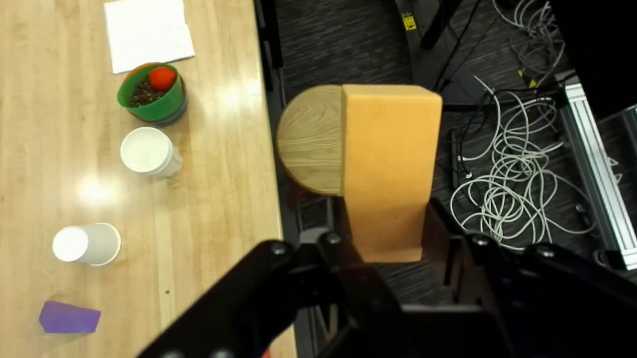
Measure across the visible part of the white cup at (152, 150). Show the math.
Actual span ≈ 8.2 cm
Endpoints: (148, 174), (156, 128)
Span in the image = sqrt((156 - 148)^2 + (174 - 128)^2) = 47 px
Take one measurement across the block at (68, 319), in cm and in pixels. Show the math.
Actual span ≈ 4.8 cm
Endpoints: (66, 333), (72, 305)
Span in the image = sqrt((72 - 66)^2 + (333 - 305)^2) = 29 px
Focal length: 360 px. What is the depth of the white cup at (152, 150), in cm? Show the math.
Depth = focal length * actual span / span in the image = 360 * 8.2 / 47 = 62.8 cm
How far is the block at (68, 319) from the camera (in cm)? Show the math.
Depth = focal length * actual span / span in the image = 360 * 4.8 / 29 = 59.6 cm
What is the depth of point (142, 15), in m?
0.810
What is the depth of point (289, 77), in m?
2.000
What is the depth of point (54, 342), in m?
0.664
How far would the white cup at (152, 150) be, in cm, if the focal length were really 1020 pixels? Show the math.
Depth = focal length * actual span / span in the image = 1020 * 8.2 / 47 = 178.0 cm
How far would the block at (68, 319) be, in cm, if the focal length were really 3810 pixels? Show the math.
Depth = focal length * actual span / span in the image = 3810 * 4.8 / 29 = 630.6 cm
